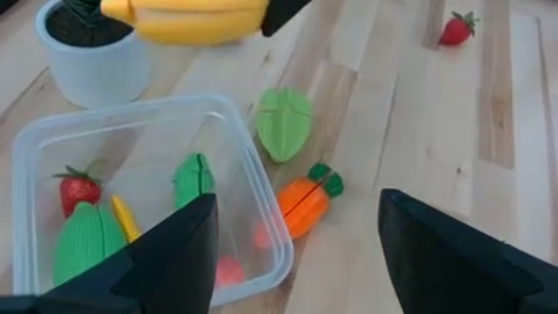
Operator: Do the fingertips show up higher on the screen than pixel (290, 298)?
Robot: Yes.
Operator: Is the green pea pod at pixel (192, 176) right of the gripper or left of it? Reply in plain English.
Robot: From what I can see, left.
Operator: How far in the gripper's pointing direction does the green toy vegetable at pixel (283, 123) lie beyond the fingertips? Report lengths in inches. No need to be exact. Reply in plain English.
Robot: 11 inches or so.
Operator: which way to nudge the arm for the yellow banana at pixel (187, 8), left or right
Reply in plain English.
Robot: My answer: left.
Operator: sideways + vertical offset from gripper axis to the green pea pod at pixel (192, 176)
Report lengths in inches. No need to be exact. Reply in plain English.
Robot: It's 2 inches left and 4 inches down in the gripper's frame.
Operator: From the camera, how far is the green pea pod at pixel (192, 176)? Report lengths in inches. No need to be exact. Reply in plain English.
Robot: Roughly 14 inches from the viewpoint.
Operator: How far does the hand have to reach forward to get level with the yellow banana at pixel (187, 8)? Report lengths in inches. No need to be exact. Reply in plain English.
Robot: About 4 inches, forward only.
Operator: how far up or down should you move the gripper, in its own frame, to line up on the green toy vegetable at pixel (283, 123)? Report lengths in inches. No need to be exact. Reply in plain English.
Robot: The gripper should go 3 inches down.
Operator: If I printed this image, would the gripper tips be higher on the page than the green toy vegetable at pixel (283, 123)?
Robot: No.
